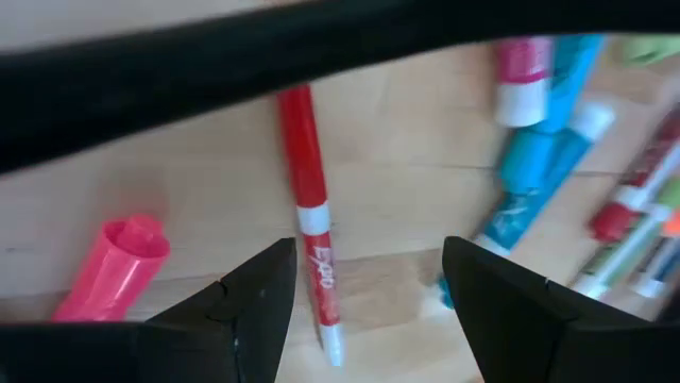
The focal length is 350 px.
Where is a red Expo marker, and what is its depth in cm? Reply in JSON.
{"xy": [317, 239], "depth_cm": 12.6}
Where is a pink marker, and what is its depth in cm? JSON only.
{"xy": [112, 265], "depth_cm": 9.1}
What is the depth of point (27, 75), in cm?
7.6
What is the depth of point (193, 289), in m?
0.120
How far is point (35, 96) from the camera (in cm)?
7.8
